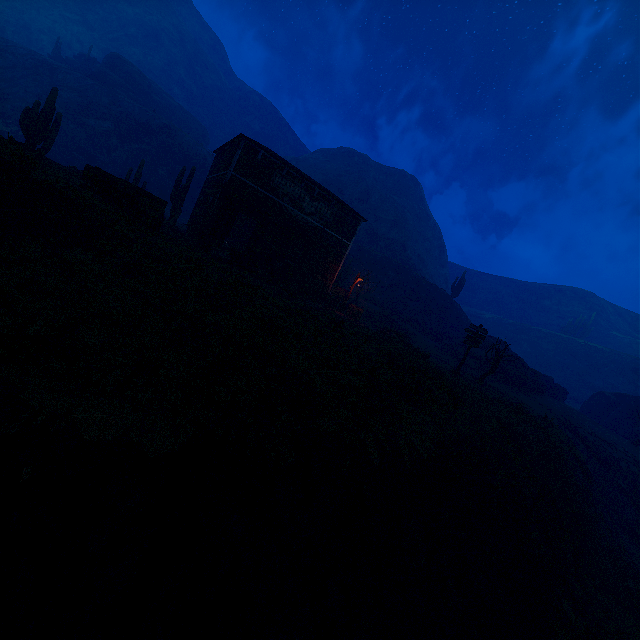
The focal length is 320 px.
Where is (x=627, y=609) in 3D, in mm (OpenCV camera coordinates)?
(11449, 10779, 11914)

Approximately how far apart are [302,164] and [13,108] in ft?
135

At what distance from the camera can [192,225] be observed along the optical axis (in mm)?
23703

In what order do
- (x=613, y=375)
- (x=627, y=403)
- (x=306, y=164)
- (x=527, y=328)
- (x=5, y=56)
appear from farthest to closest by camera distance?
(x=527, y=328)
(x=306, y=164)
(x=613, y=375)
(x=5, y=56)
(x=627, y=403)

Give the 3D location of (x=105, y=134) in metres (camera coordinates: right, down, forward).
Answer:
(-26.46, -22.88, 39.47)

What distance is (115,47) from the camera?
65250 millimetres

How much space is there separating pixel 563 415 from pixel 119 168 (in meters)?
53.1

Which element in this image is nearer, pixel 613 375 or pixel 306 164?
pixel 613 375

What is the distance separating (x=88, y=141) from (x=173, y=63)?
2342 inches

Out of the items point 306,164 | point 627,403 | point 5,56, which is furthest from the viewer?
point 306,164

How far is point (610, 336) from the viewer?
2840 inches

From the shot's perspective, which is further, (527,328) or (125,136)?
(527,328)

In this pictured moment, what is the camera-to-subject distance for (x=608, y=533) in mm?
14617

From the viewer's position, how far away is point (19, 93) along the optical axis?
3781cm

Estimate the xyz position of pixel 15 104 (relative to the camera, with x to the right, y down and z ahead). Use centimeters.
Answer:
(-3518, -2490, 3697)

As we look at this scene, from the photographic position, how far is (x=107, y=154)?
38625 millimetres

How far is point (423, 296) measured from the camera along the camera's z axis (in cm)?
3928

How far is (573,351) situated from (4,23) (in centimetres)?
11473

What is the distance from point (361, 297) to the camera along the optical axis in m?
39.1

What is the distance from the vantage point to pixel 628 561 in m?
14.6

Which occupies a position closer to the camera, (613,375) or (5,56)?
(5,56)

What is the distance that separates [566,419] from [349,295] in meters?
21.0

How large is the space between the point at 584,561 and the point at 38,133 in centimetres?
3390
